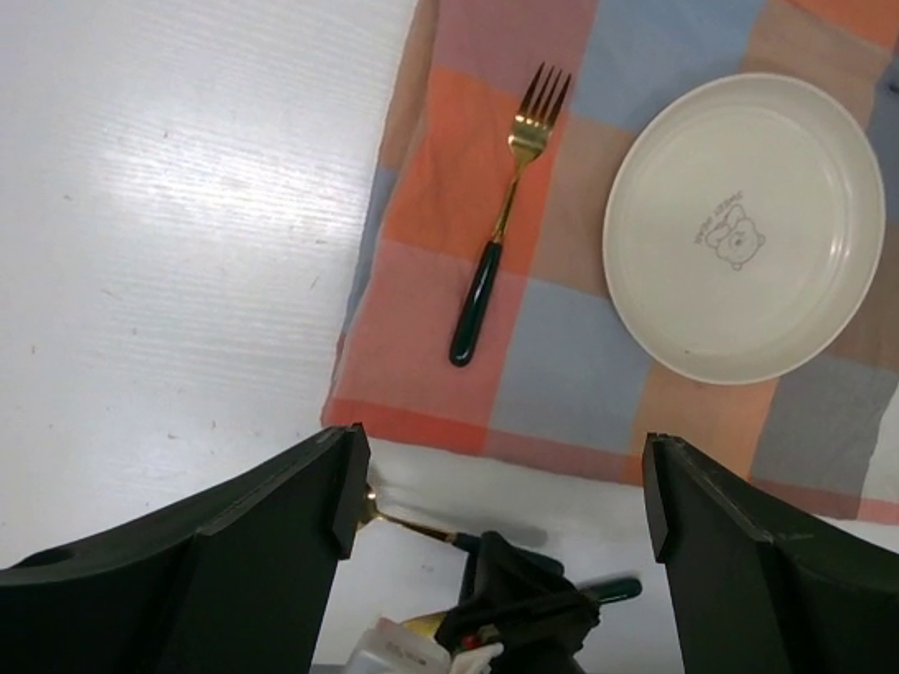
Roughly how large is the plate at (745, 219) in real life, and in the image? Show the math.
Physical size ≈ 19.8 cm
Edges: (744, 74), (744, 383)
Size in pixels = 383 − 74 = 309 px
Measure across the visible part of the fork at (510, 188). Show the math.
Physical size ≈ 18.8 cm
Edges: (449, 358), (554, 66)
Size in pixels = √((554 − 449)² + (358 − 66)²) = 310 px
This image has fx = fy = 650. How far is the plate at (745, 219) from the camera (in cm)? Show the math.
Distance = focal length × physical size ÷ size in pixels = 650 × 19.8 ÷ 309 = 41.7 cm
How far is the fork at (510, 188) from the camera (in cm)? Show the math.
Distance = focal length × physical size ÷ size in pixels = 650 × 18.8 ÷ 310 = 39.4 cm
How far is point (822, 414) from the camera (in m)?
0.489
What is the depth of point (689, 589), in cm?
11.9
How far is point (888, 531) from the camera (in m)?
0.533
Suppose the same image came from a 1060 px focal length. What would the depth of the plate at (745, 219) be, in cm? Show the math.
Distance = focal length × physical size ÷ size in pixels = 1060 × 19.8 ÷ 309 = 67.9 cm
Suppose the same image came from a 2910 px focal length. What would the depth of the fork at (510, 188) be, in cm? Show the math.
Distance = focal length × physical size ÷ size in pixels = 2910 × 18.8 ÷ 310 = 176.5 cm
